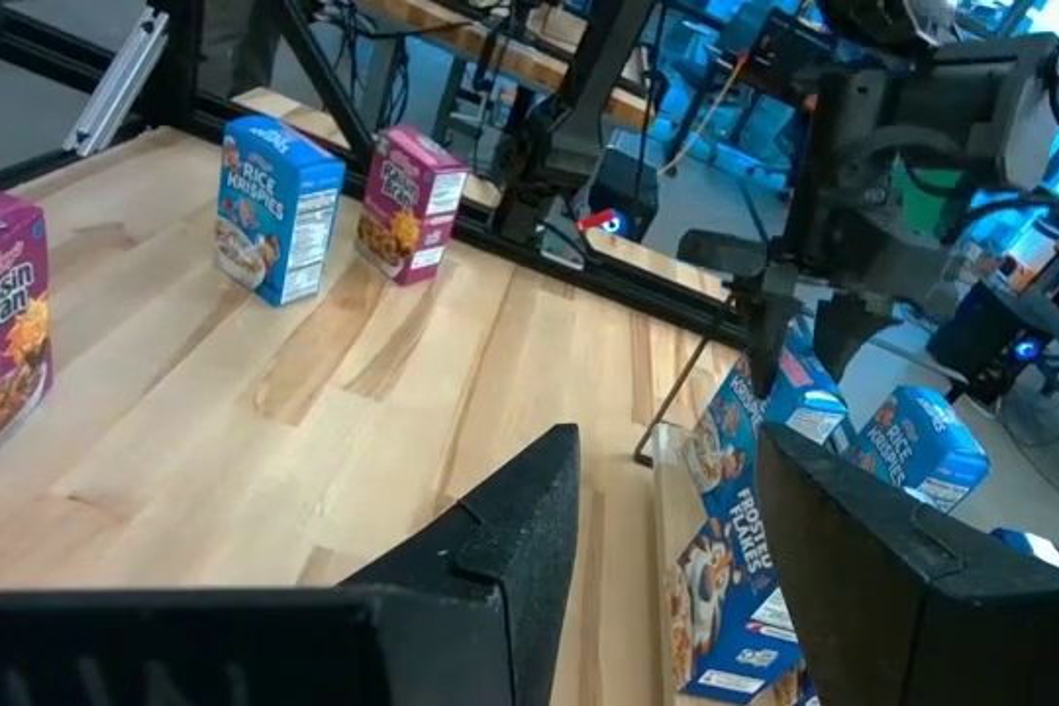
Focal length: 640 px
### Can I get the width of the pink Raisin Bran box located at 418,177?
Approximately 8.2 cm

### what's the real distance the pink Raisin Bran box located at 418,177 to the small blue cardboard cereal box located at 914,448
Approximately 43.9 cm

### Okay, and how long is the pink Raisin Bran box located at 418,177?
Approximately 12.7 cm

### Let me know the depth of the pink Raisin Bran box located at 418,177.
Approximately 53.7 cm

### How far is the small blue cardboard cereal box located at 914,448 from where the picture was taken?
Approximately 42.9 cm

